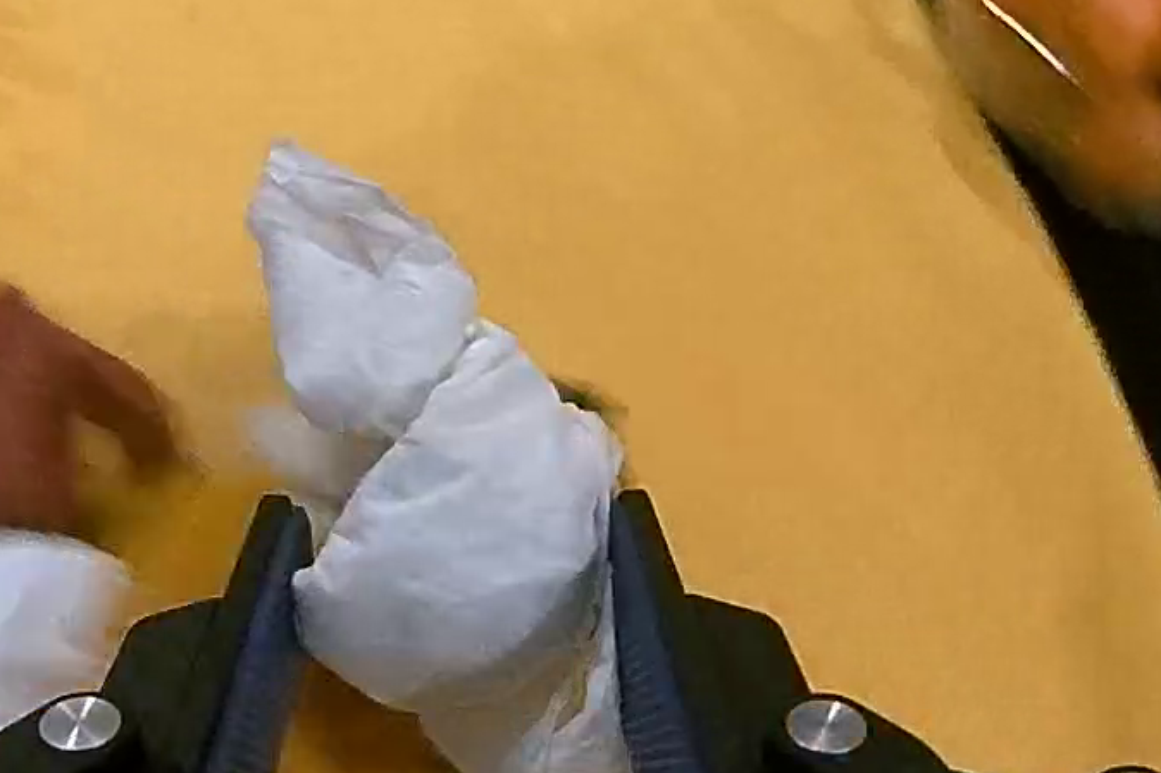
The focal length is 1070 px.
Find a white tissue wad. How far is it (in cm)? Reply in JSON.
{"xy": [459, 581], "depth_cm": 10.2}
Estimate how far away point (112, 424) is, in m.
0.255
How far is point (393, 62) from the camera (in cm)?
42.2
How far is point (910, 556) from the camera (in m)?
0.239
